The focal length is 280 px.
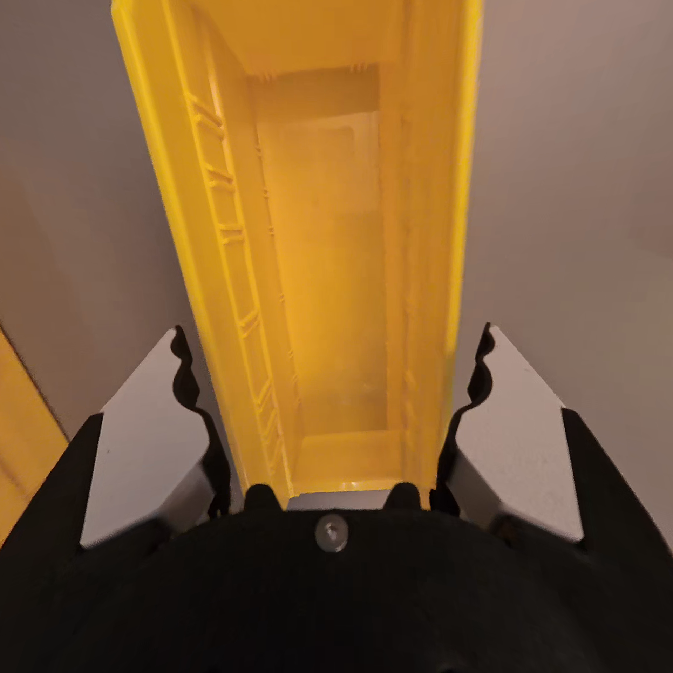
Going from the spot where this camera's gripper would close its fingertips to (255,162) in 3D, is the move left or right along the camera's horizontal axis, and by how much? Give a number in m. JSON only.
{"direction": "left", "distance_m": 0.047}

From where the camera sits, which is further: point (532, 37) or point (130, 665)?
point (532, 37)

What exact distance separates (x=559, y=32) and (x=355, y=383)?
0.252 metres

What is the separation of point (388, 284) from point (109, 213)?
0.199 m

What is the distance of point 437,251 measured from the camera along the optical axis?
0.118 meters

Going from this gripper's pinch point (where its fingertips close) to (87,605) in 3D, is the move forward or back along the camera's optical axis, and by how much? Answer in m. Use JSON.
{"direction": "back", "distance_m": 0.108}

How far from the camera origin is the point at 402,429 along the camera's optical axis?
20.1cm

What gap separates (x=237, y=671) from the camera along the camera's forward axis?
37 mm

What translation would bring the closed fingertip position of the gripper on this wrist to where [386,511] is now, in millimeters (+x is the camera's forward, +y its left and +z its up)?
(-100, -11, -46)

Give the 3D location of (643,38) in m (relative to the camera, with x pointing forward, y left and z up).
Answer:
(0.160, -0.174, 0.169)

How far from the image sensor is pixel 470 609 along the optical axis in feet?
0.137

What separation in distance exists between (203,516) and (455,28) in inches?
6.21

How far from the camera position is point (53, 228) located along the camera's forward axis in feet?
0.647

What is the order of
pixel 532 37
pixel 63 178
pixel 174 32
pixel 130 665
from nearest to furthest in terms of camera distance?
pixel 130 665
pixel 174 32
pixel 532 37
pixel 63 178

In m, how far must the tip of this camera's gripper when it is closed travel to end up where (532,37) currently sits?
0.193

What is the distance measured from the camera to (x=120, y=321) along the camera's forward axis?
0.222 m

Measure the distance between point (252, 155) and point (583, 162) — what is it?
0.209 m

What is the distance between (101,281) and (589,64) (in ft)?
1.136

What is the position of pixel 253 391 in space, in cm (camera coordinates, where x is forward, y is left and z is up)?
(15.6, 4.6, -3.0)

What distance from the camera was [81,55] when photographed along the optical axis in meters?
0.163

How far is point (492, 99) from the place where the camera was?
0.170 metres

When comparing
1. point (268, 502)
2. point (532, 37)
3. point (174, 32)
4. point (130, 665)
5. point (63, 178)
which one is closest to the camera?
point (130, 665)

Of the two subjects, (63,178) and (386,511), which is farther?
(63,178)

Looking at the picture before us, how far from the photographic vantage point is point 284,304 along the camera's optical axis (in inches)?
8.44

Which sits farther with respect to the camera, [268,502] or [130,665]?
[268,502]

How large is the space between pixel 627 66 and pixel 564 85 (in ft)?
0.115

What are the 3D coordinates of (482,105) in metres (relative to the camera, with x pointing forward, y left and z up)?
(0.172, -0.089, 0.140)
